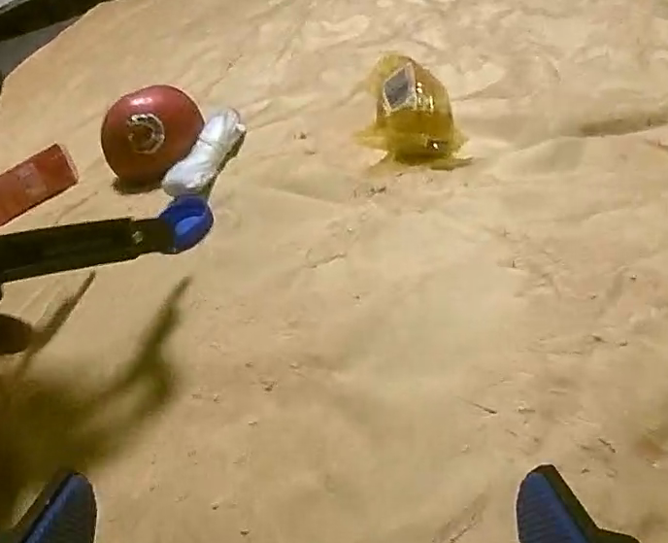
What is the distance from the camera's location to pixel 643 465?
0.593 feet

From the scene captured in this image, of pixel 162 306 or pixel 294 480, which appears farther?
pixel 162 306

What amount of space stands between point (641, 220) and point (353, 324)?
0.155 metres

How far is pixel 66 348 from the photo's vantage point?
0.303 meters

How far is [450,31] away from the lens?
554 mm

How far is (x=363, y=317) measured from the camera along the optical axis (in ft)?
0.885

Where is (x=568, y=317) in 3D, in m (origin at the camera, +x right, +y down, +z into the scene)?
(0.099, 0.018, 0.238)

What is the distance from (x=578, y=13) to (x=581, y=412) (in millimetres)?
473

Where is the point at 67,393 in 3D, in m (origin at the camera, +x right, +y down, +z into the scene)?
(-0.134, 0.061, 0.275)

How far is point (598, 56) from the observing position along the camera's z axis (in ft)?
1.426

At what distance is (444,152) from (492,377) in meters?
0.176

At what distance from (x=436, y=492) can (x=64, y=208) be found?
0.357 metres

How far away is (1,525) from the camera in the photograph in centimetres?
21.7

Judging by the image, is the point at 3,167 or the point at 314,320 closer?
the point at 314,320

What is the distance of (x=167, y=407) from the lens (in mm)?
254

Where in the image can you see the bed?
(502,329)

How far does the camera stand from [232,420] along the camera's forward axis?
0.789 ft
